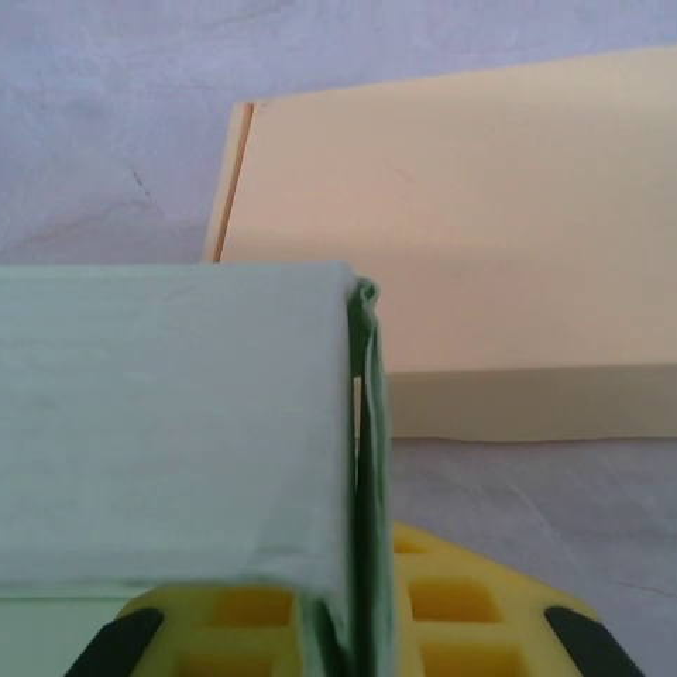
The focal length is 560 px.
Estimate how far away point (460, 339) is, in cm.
12.4
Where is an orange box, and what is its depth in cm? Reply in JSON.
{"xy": [504, 239], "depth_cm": 13.4}
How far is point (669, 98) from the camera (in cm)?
14.5
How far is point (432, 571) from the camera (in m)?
0.072
